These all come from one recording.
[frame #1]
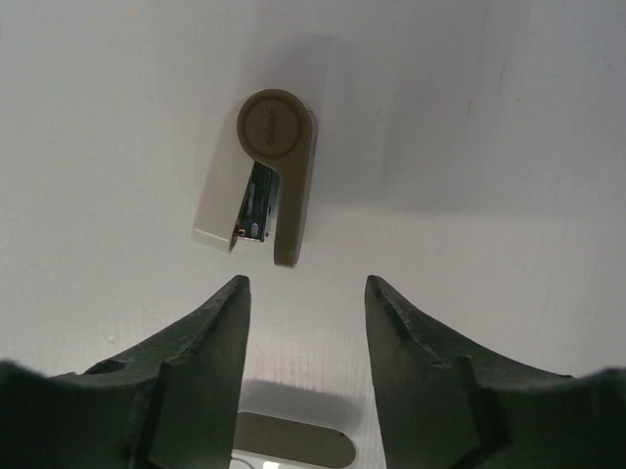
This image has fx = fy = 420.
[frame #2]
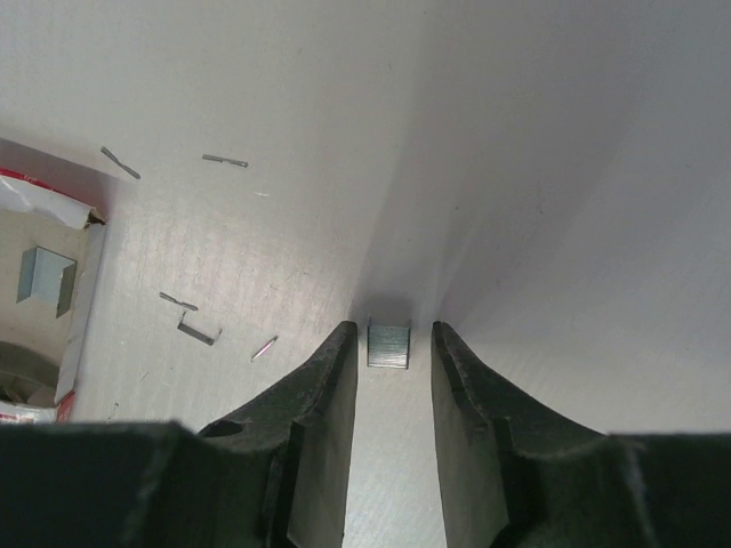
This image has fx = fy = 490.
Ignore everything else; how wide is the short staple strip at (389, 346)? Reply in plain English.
13 millimetres
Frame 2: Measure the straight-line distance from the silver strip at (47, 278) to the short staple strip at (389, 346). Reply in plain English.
approx 108 millimetres
